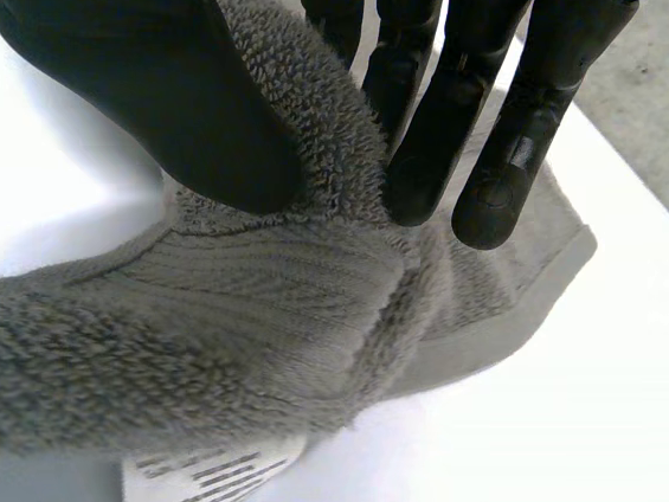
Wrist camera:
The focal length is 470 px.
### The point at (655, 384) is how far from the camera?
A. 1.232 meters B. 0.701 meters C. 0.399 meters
C.

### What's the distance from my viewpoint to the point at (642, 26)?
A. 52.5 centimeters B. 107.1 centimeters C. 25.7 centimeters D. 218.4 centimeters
A.

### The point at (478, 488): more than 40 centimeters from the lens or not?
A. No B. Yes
A.

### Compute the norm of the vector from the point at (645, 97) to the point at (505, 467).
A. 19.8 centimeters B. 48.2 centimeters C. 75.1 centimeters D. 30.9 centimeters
B.

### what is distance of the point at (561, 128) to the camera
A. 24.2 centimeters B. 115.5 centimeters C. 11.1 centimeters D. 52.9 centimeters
D.

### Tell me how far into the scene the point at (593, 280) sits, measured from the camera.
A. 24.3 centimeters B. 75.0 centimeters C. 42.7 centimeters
C.

